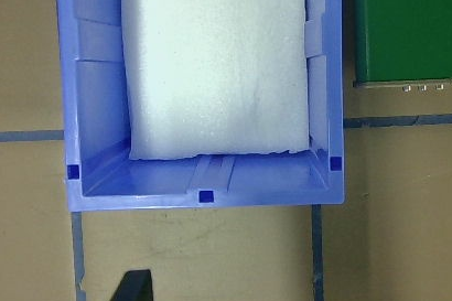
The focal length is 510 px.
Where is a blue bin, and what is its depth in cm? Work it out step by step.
Location: (104, 181)
Edges: (58, 21), (339, 18)
Apparent size = sqrt((339 - 58)^2 + (21 - 18)^2) = 281 px
Actual size: about 20.2 cm
Depth = focal length * actual size / apparent size = 510 * 20.2 / 281 = 36.7 cm
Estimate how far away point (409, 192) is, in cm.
52.1
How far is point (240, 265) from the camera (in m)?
0.521
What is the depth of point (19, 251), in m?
0.513
